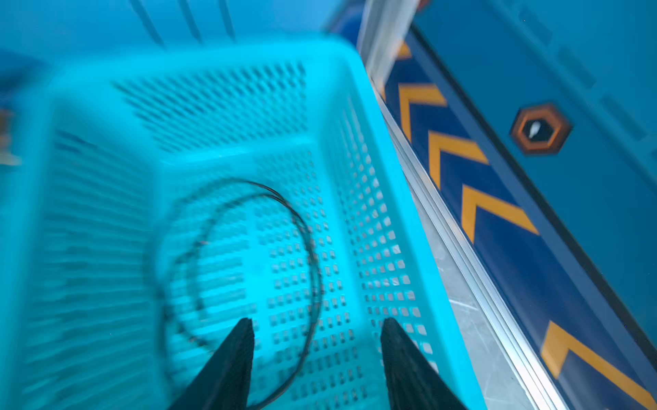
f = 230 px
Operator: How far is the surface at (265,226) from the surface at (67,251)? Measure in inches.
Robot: 6.0 inches
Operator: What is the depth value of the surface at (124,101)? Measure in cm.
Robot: 21.2 centimetres
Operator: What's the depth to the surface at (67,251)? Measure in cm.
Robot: 16.3 centimetres
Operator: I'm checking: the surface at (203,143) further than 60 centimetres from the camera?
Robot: no
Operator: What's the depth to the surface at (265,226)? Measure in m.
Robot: 0.262 metres
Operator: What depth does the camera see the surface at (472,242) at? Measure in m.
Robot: 0.311 metres
